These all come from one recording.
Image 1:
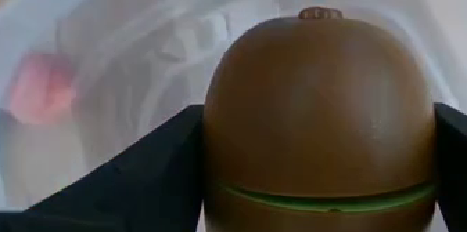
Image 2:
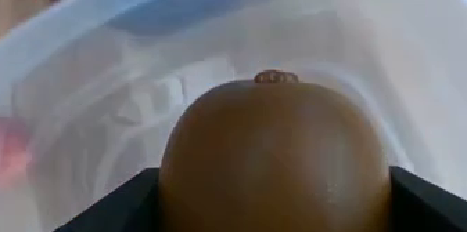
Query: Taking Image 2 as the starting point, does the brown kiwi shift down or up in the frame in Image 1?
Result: up
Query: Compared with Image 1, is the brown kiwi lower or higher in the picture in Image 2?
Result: lower
